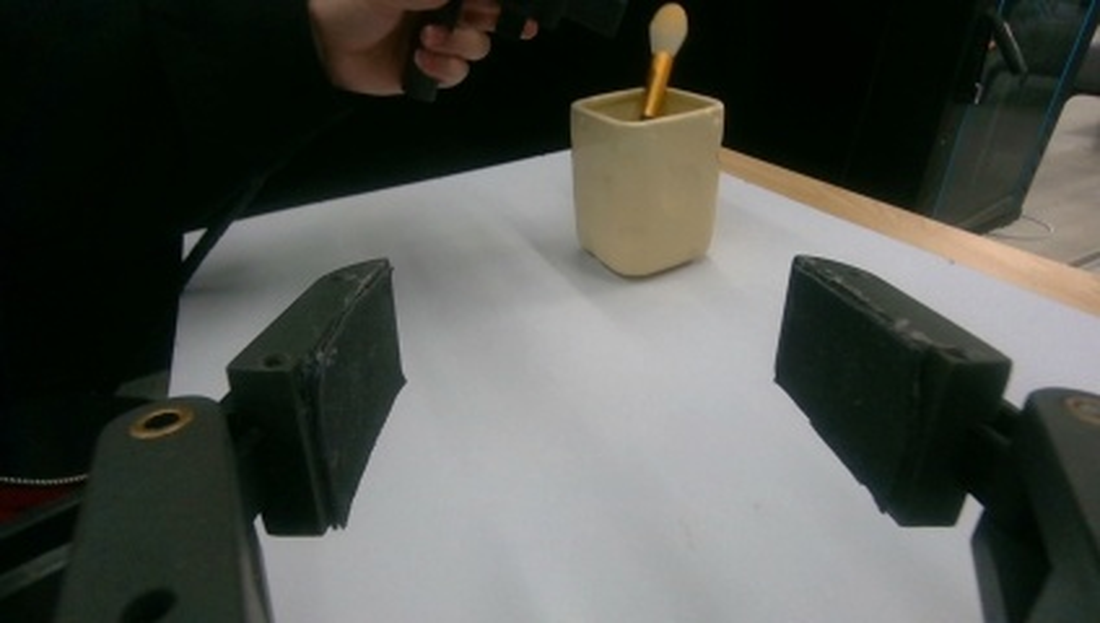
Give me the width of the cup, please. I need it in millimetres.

97

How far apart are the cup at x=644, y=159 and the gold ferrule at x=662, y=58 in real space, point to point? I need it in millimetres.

91

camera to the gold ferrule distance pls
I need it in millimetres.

386

